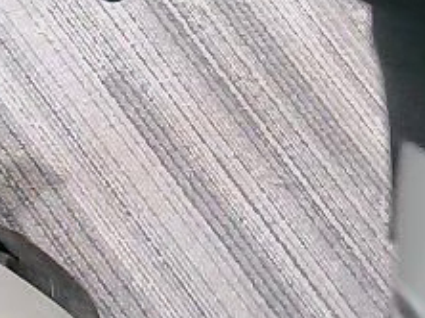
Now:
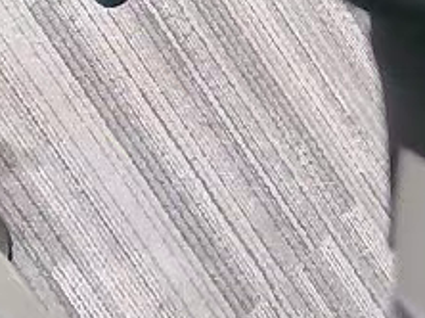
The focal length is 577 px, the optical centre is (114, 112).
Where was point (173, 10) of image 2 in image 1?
[242, 74]
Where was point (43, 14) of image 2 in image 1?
[116, 86]
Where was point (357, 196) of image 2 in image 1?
out of view
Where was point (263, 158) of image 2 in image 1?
[343, 218]
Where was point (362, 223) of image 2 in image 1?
out of view
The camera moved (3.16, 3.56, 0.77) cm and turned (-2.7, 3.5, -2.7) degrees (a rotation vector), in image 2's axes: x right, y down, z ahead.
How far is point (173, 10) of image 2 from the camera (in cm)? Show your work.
In image 1: (242, 74)
Lens distortion: small
Corrected for the turn = (242, 74) rotated by (2.7, -3.5, 2.7) degrees = (208, 52)
Shift in y = 52 − 10 = 42 px
Pixels from centre = 52 − 112 = -60 px
Depth = (focal length × move down − pixels from centre × move ahead) ÷ shift = (577 × 3.56 − (-60) × 0.77) ÷ 42 = (2054.12 − (-46.2)) ÷ 42 = 2100.32 ÷ 42 = 50.0 cm
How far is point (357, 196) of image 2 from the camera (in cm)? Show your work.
In image 1: out of view, so can't triangulate
Depth ≈ 51.0 cm
